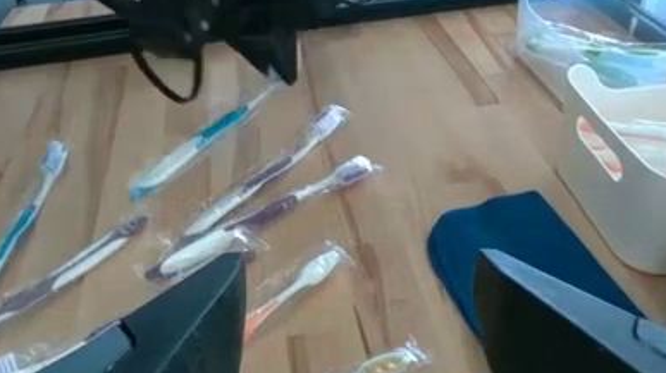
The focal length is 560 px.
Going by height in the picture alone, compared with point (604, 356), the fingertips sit higher.
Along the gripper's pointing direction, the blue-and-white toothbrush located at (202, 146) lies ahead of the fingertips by 371 millimeters.
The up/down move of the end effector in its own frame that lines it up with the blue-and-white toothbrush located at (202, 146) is 85 millimeters down.
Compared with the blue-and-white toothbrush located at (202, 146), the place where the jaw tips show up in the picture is lower.
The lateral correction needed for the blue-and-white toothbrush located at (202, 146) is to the left.
